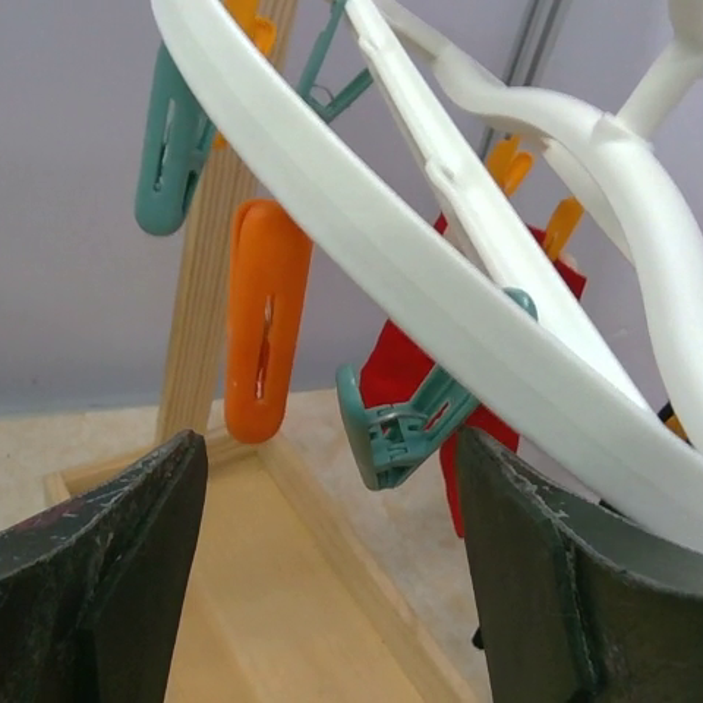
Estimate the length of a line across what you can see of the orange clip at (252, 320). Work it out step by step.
True size ≈ 1.8 cm
Endpoints: (227, 319), (300, 324)
Size in pixels = √((300 - 227)² + (324 - 319)²) = 73 px
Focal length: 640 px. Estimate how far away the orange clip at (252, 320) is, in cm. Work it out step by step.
Depth = focal length × true size / size in pixels = 640 × 1.8 / 73 = 15.8 cm
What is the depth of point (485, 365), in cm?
11.2
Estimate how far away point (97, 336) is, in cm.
73.3
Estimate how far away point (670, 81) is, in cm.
21.1
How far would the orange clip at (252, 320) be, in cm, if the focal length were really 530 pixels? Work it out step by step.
Depth = focal length × true size / size in pixels = 530 × 1.8 / 73 = 13.1 cm
